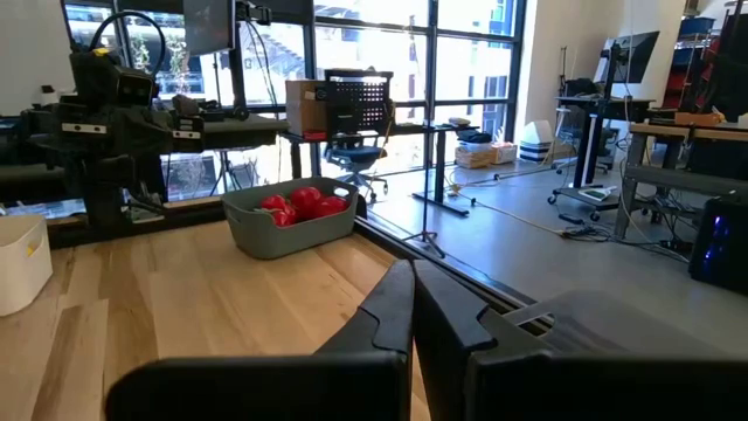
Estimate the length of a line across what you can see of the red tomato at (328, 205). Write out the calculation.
Physical size ≈ 5.3 cm
Edge pixels: (314, 209), (346, 201)
Apparent size = √((346 − 314)² + (209 − 201)²) = 33 px
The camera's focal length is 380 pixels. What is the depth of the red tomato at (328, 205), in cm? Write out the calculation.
Depth = focal length × physical size / apparent size = 380 × 5.3 / 33 = 61.0 cm
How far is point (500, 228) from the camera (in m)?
3.130
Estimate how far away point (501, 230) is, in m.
3.102
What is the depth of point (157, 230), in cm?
66.6
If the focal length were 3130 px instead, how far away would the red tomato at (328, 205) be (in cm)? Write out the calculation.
Depth = focal length × physical size / apparent size = 3130 × 5.3 / 33 = 502.7 cm
